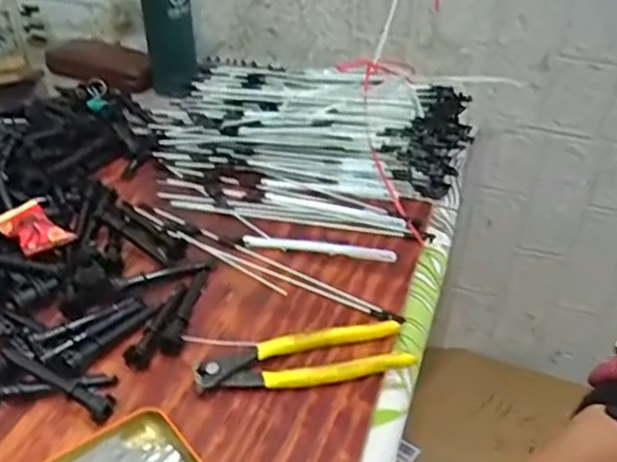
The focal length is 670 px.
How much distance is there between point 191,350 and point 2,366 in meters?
0.138

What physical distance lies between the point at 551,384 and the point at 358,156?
0.641m

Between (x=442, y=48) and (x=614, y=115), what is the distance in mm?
254

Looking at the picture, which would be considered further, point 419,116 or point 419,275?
point 419,116

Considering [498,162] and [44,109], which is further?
[498,162]

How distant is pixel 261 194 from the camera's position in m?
0.704

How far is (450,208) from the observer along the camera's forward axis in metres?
0.747

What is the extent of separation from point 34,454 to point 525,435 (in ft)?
2.468

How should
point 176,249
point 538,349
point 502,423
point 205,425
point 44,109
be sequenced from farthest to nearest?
1. point 538,349
2. point 502,423
3. point 44,109
4. point 176,249
5. point 205,425

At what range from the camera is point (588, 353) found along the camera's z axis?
1.194 metres

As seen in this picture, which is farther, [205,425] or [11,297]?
[11,297]

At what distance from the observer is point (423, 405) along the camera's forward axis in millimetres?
1067

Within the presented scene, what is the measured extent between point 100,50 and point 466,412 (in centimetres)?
77.3

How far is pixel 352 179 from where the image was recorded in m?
0.719

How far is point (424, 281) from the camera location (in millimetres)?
655

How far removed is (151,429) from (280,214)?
11.15 inches

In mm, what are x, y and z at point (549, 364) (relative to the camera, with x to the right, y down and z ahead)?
(443, 244, 1228)

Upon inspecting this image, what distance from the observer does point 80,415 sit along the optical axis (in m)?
0.484

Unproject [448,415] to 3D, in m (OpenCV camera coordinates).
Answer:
(0.219, 0.288, 1.042)

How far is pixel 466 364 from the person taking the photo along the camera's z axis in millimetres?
1208

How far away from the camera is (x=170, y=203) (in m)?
0.694

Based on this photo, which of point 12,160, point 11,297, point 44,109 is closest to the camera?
point 11,297

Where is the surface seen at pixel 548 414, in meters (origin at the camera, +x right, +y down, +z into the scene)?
(0.369, 0.283, 1.028)
